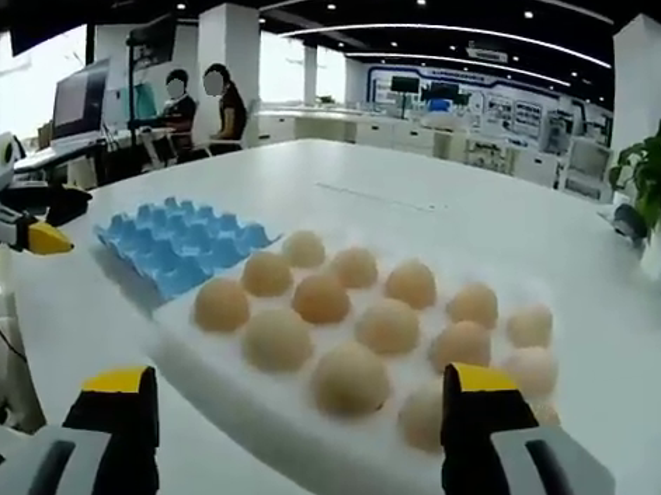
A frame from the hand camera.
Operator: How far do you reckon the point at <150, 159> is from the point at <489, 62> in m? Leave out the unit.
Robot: 7.18
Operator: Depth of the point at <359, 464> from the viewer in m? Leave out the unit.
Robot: 0.12
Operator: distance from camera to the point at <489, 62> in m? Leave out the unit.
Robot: 5.26
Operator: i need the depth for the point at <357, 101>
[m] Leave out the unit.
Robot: 6.37
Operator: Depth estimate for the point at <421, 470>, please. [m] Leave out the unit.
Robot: 0.11
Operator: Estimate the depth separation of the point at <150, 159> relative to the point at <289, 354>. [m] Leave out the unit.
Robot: 1.80
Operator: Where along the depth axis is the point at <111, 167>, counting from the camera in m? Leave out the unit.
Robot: 1.77
